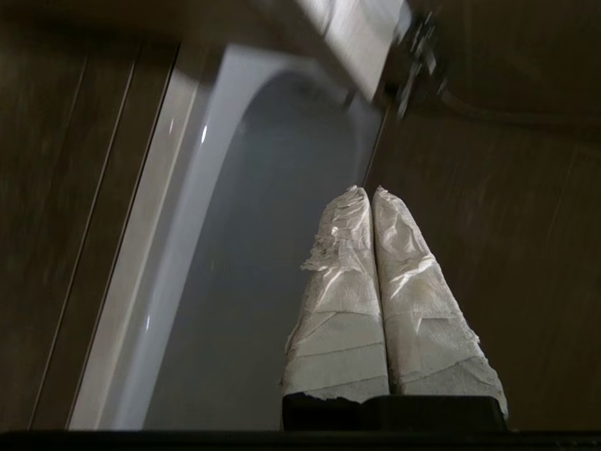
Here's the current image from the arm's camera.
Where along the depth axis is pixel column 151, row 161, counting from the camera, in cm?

52.1 centimeters, roughly.

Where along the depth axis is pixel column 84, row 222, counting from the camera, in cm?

54.7 centimeters, roughly.

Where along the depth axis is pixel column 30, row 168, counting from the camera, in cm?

58.8 centimeters, roughly.

